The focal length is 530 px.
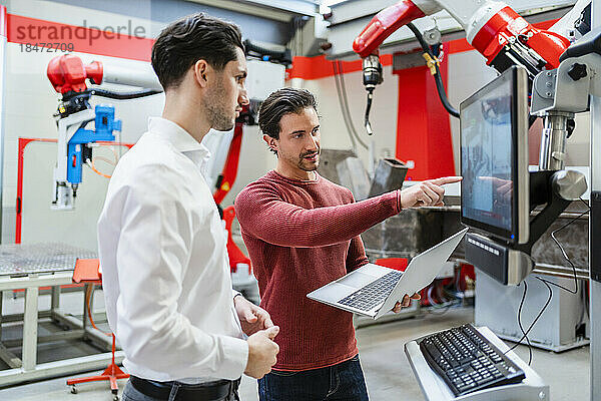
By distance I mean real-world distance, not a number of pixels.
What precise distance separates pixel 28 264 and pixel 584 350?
3955 mm

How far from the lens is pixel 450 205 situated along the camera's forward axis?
133 inches

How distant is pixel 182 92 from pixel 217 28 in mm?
149

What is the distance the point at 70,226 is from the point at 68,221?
5cm

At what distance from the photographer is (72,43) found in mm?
5305

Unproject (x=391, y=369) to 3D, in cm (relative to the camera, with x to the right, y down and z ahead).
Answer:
(61, 113, 354)

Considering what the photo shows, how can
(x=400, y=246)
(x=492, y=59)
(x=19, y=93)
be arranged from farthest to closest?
(x=19, y=93)
(x=400, y=246)
(x=492, y=59)

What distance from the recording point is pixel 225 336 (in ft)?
3.32

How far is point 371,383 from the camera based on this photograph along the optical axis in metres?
3.29

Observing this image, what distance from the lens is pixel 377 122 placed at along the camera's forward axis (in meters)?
5.89

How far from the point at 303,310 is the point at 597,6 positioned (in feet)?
3.56

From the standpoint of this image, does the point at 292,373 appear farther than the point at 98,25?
No

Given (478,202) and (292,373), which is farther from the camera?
(292,373)

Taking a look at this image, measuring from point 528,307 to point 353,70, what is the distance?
3.36 m

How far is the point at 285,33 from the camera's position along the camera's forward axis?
6730mm

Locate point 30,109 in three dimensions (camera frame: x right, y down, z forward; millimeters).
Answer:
(-2634, -884, 5156)

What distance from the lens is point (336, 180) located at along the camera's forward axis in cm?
412

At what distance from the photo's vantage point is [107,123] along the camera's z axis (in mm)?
3541

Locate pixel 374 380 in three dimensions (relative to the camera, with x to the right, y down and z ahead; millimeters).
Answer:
(465, 1136, 3340)

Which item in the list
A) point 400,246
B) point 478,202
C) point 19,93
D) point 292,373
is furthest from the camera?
point 19,93

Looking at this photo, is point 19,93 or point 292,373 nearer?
point 292,373

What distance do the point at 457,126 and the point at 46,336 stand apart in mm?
3799

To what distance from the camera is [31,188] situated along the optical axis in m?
5.14
